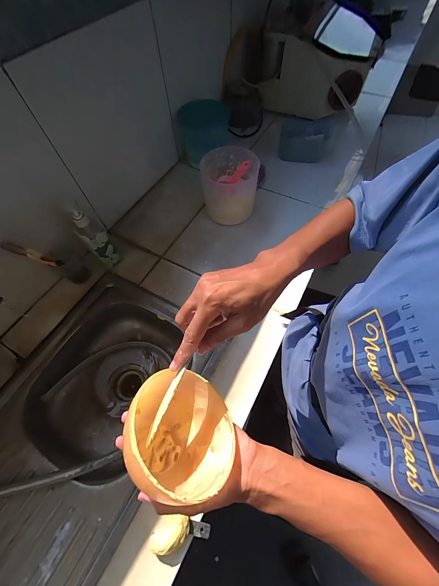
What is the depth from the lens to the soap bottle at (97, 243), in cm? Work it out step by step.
Opposite edges: (69, 211), (119, 262)
Actual span parallel to the image plane ≈ 18.6 cm
Span in pixels = √((119 − 69)² + (262 − 211)²) = 71 px
Focal length ≈ 240 px
Distance = focal length × actual span ÷ span in pixels = 240 × 18.6 ÷ 71 = 62.9 cm
